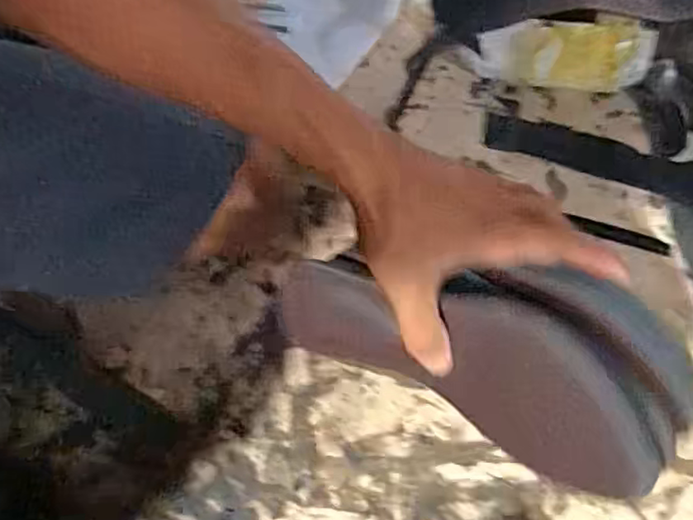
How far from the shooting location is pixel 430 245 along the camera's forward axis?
0.34m

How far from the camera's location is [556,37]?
0.53 meters

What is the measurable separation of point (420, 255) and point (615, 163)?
321mm

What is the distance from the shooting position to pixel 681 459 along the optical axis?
458 millimetres

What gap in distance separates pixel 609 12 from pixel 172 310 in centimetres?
44.8

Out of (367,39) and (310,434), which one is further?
(367,39)

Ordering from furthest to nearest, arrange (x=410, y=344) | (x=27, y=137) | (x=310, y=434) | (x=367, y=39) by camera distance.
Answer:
(x=367, y=39)
(x=310, y=434)
(x=27, y=137)
(x=410, y=344)

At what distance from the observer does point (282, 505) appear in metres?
0.51

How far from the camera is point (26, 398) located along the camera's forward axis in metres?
0.57

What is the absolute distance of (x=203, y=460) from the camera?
1.738 feet

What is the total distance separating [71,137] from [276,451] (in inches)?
10.81

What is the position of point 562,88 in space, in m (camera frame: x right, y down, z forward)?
(0.213, -0.167, 0.595)

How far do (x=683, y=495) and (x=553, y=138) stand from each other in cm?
34.7

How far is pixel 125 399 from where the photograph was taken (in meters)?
0.56

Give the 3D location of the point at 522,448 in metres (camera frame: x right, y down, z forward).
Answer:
(0.103, 0.111, 0.343)

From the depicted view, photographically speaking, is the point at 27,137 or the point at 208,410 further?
the point at 208,410

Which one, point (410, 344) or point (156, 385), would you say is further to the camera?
point (156, 385)

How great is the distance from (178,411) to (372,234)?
0.988ft

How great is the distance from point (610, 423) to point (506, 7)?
353 mm

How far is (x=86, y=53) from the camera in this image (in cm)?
35.2

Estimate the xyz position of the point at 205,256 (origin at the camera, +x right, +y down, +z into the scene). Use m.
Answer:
(-0.122, 0.000, 0.602)

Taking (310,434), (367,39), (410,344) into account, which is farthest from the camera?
(367,39)

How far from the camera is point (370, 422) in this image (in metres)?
0.52
